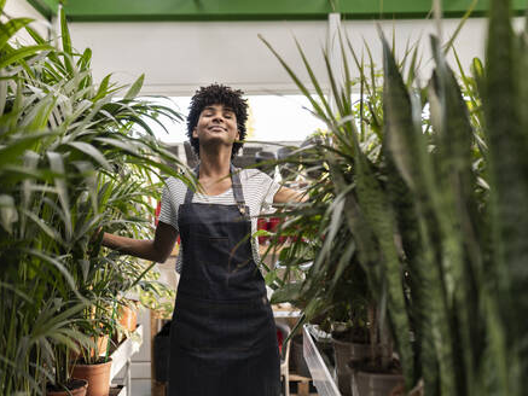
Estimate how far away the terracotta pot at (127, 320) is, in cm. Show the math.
Edges: (127, 305), (127, 330)
Actual size ~ 11.1 cm
Apparent size = 330 - 305 = 25 px
Focal length ~ 450 px
Depth = focal length * actual size / apparent size = 450 * 11.1 / 25 = 199.8 cm
